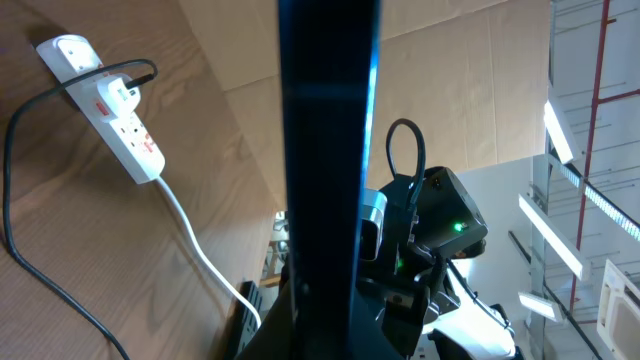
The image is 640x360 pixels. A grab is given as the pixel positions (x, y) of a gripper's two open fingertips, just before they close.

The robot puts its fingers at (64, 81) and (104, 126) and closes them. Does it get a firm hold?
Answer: No

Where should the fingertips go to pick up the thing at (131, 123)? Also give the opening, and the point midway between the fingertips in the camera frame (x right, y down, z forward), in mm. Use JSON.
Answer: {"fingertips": [[118, 61], [159, 108]], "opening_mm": 74, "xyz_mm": [-232, -120, 412]}

